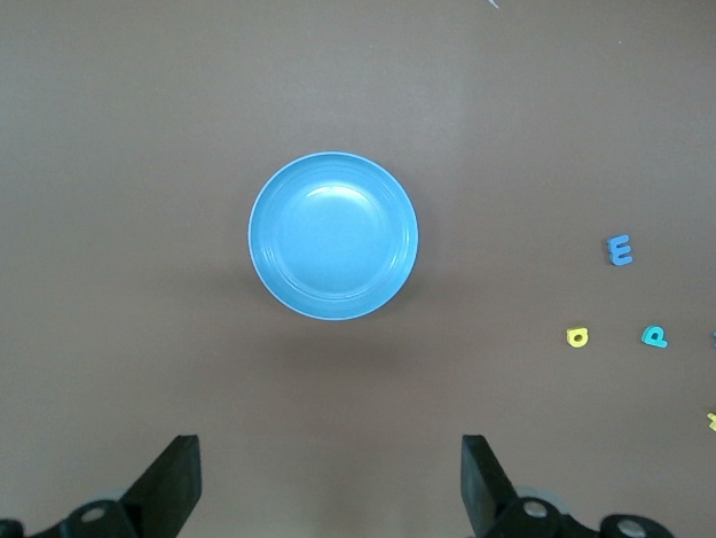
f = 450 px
[INFO] range to the spot at [581, 139]: 52.6 cm
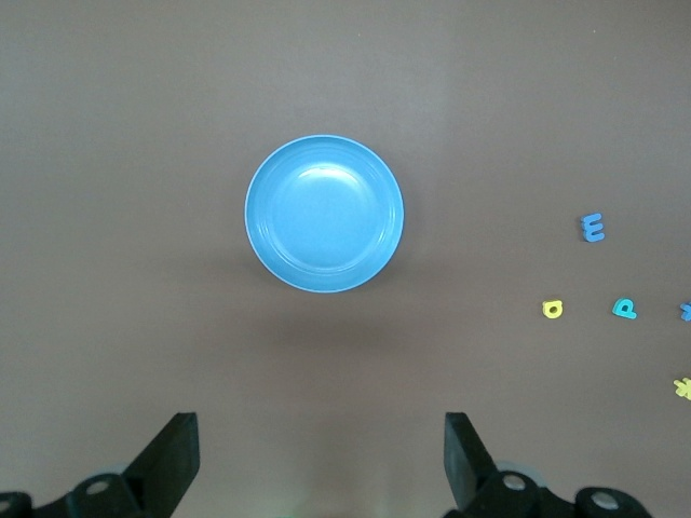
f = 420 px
[INFO] range to the spot at [263, 122]: 51.9 cm
